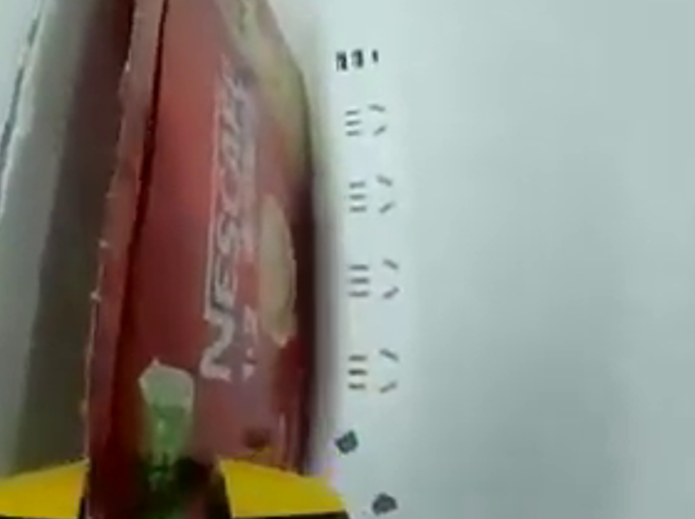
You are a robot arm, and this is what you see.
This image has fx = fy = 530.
the spot at pixel (532,87) depth (from camera) = 26 cm
the spot at pixel (154,515) depth (from camera) = 10 cm
the spot at pixel (359,436) depth (from camera) = 22 cm
